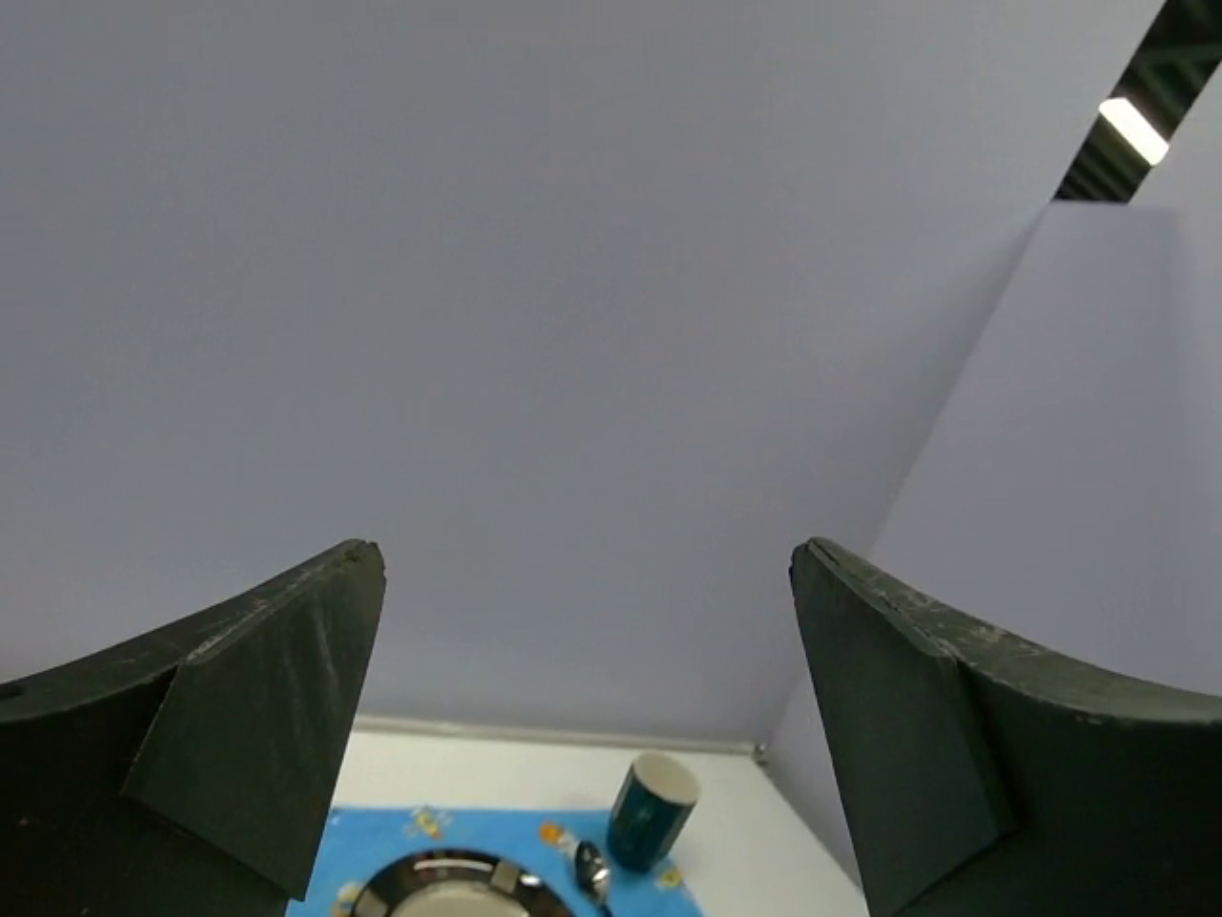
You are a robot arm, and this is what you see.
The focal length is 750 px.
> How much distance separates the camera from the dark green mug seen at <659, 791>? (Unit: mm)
Approximately 803 mm.
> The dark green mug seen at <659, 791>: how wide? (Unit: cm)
It's about 7.6 cm across.
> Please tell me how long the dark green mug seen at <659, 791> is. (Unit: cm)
12.6 cm end to end.
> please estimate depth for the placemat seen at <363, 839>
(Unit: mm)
719 mm from the camera.
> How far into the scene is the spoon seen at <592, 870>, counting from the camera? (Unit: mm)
The spoon seen at <592, 870> sits about 793 mm away.
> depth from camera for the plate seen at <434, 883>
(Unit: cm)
Close to 69.1 cm.
